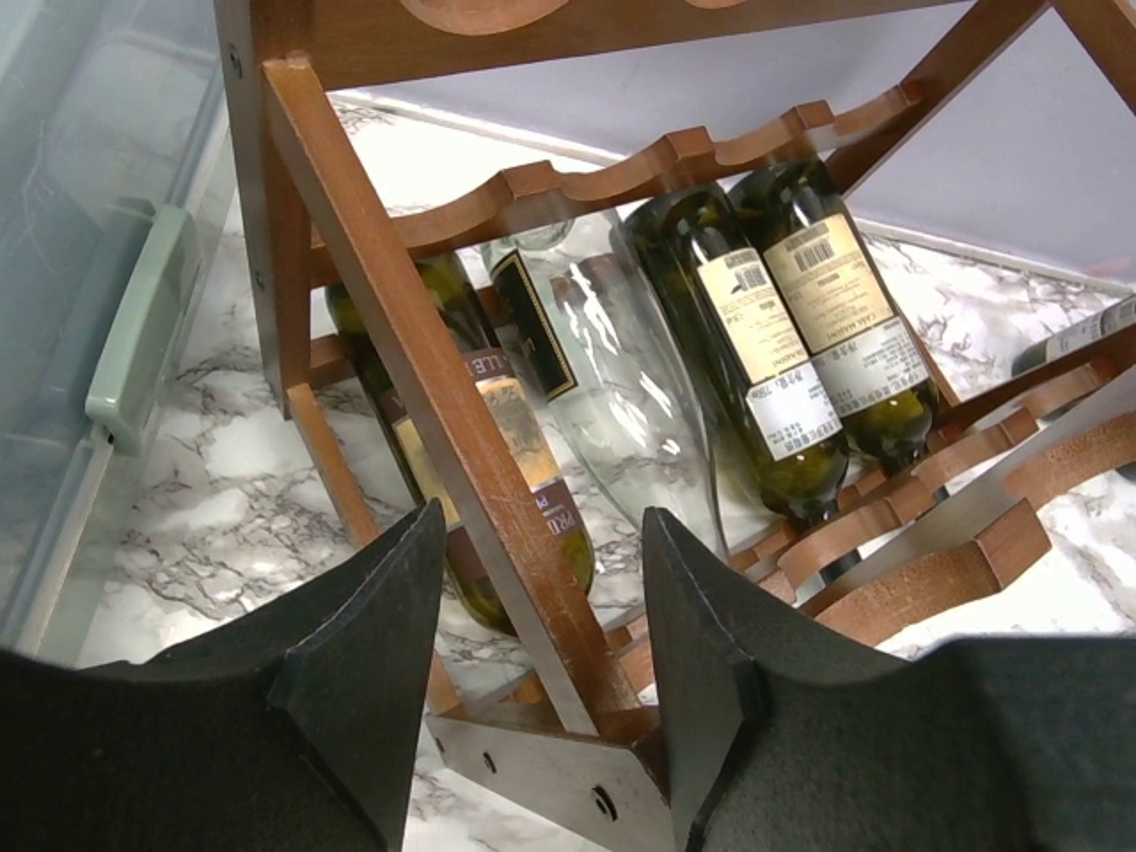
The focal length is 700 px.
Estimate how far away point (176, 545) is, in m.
0.346
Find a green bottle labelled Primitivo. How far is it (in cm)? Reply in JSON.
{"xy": [444, 274], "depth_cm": 35.5}
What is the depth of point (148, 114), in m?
0.262
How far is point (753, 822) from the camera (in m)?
0.066
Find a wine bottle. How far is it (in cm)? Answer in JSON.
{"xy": [600, 355], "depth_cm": 37.8}
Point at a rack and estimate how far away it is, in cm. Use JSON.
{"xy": [574, 735], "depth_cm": 15.1}
